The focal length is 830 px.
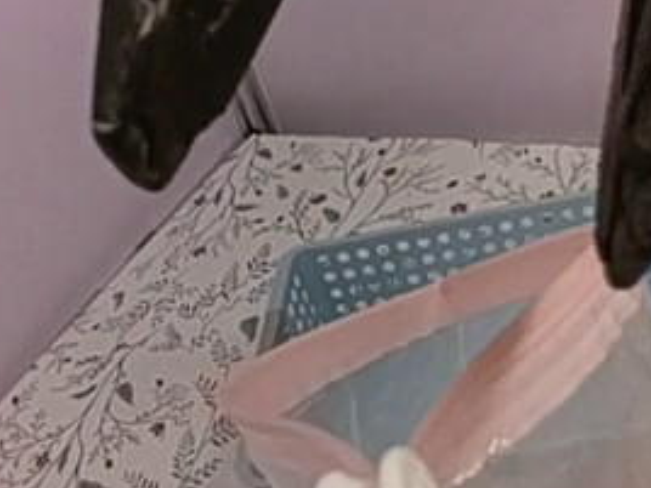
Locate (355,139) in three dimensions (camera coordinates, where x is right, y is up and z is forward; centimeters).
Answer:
(3.2, 11.1, 87.6)

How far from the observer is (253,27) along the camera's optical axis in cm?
10.1

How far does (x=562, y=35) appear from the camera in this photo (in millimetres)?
737

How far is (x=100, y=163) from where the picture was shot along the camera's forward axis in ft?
2.69

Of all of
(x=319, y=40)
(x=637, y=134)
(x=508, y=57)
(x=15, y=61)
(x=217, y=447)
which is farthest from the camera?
(x=319, y=40)

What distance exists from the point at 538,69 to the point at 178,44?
0.75m

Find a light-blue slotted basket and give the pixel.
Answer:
(358, 282)

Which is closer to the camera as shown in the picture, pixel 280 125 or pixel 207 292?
pixel 207 292

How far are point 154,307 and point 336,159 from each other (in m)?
0.24

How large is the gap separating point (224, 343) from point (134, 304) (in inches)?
5.11

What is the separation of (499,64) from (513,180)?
0.14 metres

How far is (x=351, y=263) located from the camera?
0.60m

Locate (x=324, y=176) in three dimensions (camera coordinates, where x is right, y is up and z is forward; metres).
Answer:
(-0.001, 0.069, 0.839)

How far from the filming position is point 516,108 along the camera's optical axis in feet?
2.68

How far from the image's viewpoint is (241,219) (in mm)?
821

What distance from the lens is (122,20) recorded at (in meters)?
0.07

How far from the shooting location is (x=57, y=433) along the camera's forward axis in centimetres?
65.7

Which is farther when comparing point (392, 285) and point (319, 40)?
point (319, 40)
